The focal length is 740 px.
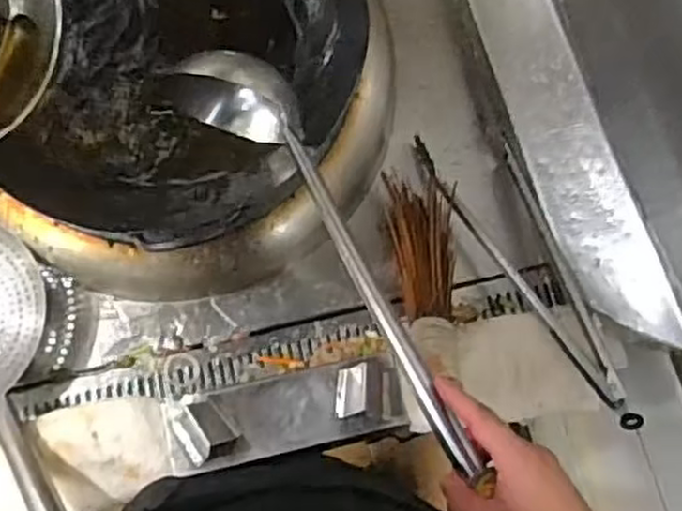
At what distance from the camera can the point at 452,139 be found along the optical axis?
923 mm

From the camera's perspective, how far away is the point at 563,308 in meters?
0.806

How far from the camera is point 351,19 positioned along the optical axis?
0.727 metres

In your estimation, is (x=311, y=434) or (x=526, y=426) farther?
(x=526, y=426)

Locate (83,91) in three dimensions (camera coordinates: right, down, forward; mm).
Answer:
(-278, -177, 799)

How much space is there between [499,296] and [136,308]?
1.401 ft

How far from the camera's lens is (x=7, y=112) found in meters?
0.689

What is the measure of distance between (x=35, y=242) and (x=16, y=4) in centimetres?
24.6

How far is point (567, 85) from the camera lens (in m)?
0.848

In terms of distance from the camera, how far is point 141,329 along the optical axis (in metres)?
0.853

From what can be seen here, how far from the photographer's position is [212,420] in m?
0.742

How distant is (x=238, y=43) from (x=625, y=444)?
69.3 centimetres

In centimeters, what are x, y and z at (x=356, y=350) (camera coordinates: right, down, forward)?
(1.7, 10.8, 84.5)

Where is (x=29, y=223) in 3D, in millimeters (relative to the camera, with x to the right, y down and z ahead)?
(-334, -34, 795)

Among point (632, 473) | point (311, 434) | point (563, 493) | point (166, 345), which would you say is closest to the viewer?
point (563, 493)

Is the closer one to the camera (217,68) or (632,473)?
(217,68)

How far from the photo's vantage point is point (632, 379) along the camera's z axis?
887 millimetres

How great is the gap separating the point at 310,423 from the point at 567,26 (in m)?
0.522

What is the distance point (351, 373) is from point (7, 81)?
0.434 m

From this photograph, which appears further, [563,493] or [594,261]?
[594,261]

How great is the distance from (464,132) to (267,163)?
0.924 ft

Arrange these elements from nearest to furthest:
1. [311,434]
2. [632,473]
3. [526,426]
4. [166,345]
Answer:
1. [311,434]
2. [166,345]
3. [632,473]
4. [526,426]

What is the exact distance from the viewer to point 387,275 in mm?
865
